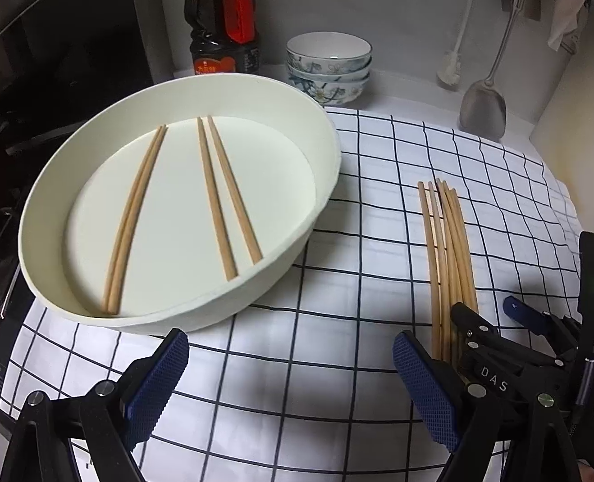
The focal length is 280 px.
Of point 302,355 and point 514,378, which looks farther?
point 302,355

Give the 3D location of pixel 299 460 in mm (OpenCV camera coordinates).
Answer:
(2, 145, 141)

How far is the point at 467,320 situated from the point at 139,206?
0.293 meters

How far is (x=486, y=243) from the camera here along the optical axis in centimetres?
24.9

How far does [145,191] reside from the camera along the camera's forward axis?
24.0cm

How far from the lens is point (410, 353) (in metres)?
0.094

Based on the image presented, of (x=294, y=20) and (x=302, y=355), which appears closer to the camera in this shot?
(x=302, y=355)

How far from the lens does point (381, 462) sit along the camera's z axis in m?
0.139

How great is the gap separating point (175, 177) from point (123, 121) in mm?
122

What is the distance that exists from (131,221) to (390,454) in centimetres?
27.9

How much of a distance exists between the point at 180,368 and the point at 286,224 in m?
0.147

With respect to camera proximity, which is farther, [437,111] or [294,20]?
[437,111]

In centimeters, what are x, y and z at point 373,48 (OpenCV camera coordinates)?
(12.5, -31.4, 35.8)

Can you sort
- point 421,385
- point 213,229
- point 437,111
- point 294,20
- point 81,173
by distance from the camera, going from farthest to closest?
point 437,111 → point 294,20 → point 81,173 → point 213,229 → point 421,385

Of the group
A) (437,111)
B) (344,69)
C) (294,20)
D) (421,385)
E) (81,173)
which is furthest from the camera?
(437,111)

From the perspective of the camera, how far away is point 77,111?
0.354 m

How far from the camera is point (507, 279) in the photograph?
0.226 m

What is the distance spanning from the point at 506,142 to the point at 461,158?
19.5 centimetres

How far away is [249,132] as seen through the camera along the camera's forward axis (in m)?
0.290

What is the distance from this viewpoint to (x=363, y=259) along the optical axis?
0.763ft

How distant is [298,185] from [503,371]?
0.704 ft

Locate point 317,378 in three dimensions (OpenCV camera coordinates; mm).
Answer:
(15, 96, 176)

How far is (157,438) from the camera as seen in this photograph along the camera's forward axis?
14.0 centimetres
